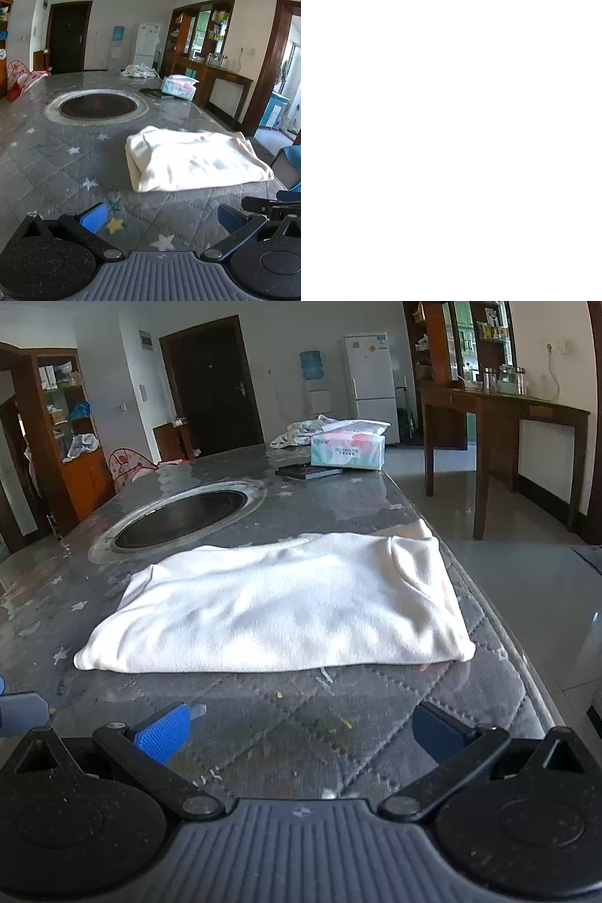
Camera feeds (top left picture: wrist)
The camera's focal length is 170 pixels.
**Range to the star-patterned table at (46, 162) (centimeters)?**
24.7

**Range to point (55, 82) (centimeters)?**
68.3

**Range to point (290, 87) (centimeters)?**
254.2

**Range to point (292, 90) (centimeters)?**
250.9

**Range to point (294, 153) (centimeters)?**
74.5

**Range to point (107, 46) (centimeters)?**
352.8

